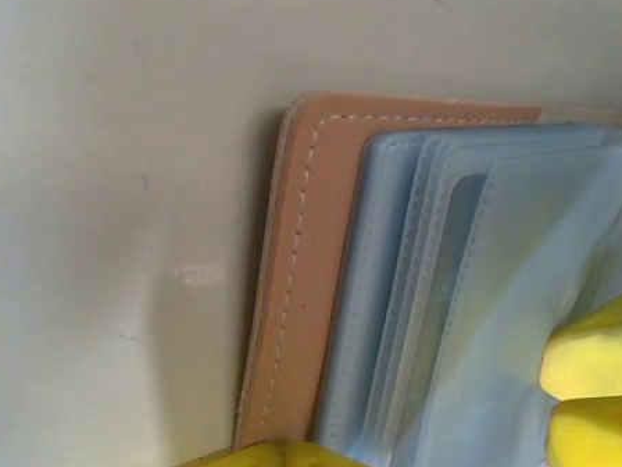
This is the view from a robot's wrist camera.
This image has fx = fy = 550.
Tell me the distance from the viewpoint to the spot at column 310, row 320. 8.1 centimeters
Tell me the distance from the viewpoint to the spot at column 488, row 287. 10.3 centimeters
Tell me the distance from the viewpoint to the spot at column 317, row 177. 7.3 centimeters
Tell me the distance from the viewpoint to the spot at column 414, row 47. 8.5 centimeters
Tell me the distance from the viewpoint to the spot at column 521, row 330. 11.9 centimeters
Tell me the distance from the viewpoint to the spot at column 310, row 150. 7.2 centimeters
